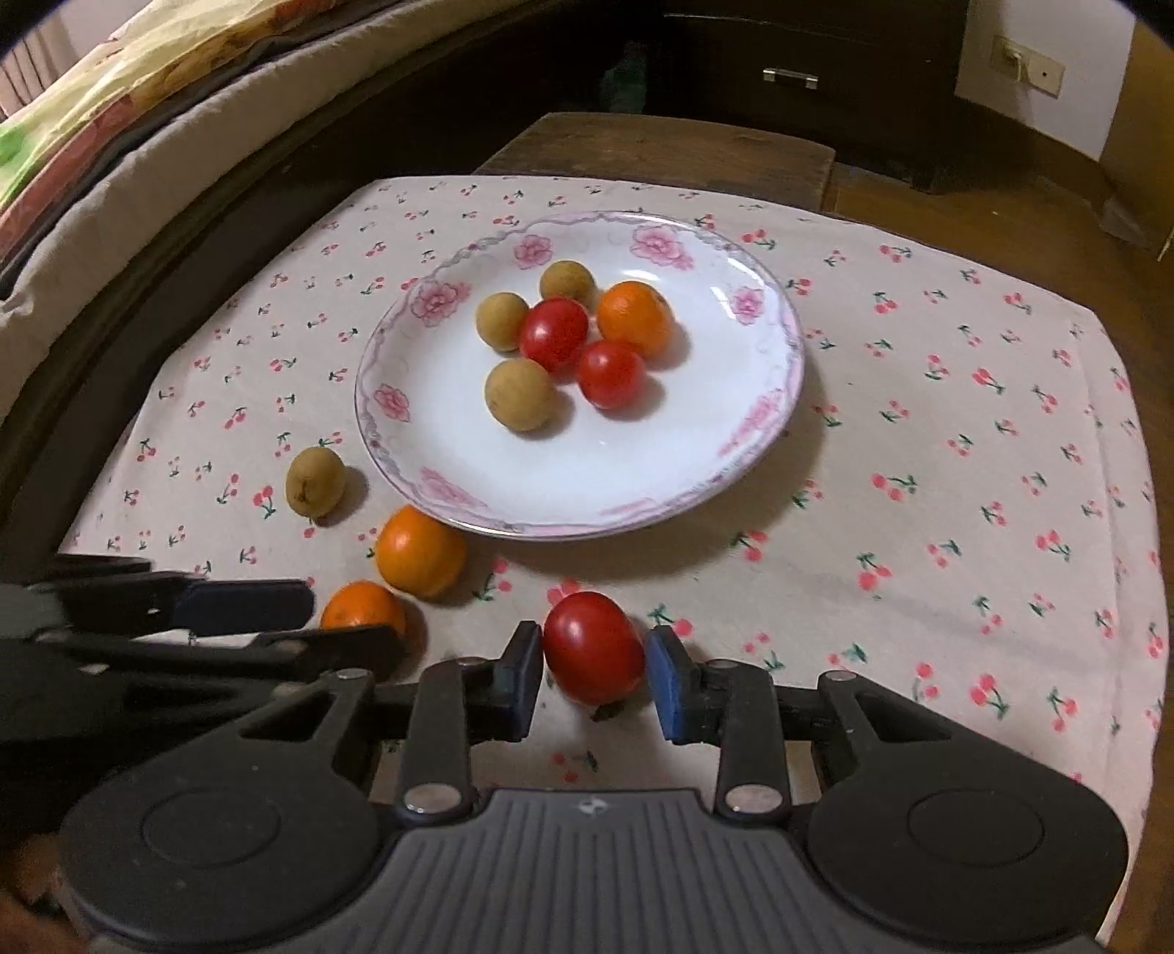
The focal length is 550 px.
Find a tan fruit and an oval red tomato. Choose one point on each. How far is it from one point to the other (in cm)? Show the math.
Tan fruit: at (519, 389), depth ≈ 21.1 cm
Oval red tomato: at (609, 369), depth ≈ 21.1 cm
Difference in the image plane ≈ 3.6 cm
Depth difference = 21.1 - 21.1 = 0.0 cm
Distance = sqrt(difference in the image plane^2 + depth difference^2) = sqrt(3.6^2 + 0.0^2) = 3.6 cm
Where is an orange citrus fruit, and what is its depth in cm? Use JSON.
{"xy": [422, 555], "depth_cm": 18.5}
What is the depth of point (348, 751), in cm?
6.8
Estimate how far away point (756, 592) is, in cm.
19.0
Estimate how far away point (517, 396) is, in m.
0.212
